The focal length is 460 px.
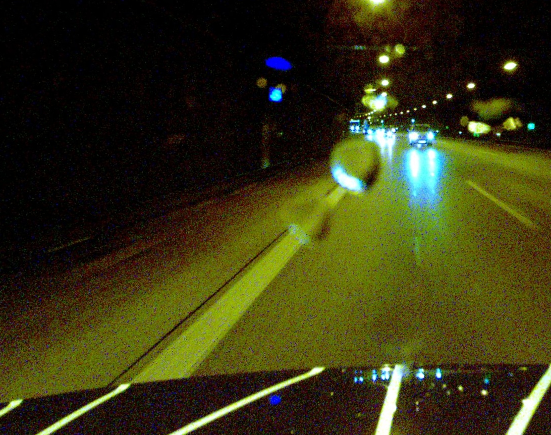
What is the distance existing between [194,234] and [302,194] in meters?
4.64

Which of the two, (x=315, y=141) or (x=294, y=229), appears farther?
(x=315, y=141)

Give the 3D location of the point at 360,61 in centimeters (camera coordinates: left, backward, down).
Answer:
(-409, -2241, -780)

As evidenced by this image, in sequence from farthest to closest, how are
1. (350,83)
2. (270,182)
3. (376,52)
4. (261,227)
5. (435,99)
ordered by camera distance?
1. (435,99)
2. (350,83)
3. (376,52)
4. (270,182)
5. (261,227)

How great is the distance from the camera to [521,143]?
3204 cm

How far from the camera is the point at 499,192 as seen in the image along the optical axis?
10.5 meters

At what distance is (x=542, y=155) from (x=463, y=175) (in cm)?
981

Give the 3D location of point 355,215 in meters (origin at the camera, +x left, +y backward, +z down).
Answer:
(-1.55, -9.14, -0.01)

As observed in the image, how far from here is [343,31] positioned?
603 inches

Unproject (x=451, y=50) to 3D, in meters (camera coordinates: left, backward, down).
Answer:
(-6.97, -17.10, -6.71)

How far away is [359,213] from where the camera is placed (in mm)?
9333

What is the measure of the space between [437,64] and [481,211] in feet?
54.5

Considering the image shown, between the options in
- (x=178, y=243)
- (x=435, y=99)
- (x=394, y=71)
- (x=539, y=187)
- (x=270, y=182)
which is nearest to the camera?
(x=178, y=243)

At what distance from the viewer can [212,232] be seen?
8.78 meters

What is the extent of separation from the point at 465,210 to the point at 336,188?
513 cm

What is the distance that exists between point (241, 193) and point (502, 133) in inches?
1404

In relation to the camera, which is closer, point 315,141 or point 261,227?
point 261,227

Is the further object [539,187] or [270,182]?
[270,182]

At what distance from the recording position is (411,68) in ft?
80.0

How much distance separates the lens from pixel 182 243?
8004 millimetres

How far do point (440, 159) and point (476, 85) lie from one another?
1302cm

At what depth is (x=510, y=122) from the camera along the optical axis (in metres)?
37.4

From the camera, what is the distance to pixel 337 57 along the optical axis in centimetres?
2140
